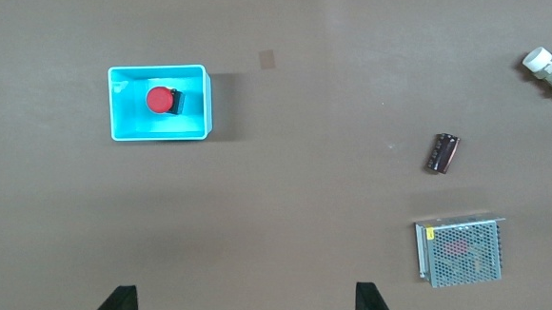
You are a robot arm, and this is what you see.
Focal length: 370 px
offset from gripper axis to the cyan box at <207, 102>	left: 9cm, up: 10cm
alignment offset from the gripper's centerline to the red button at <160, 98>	left: 15cm, up: 11cm
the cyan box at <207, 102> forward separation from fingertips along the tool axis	40cm
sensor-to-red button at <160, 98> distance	53cm
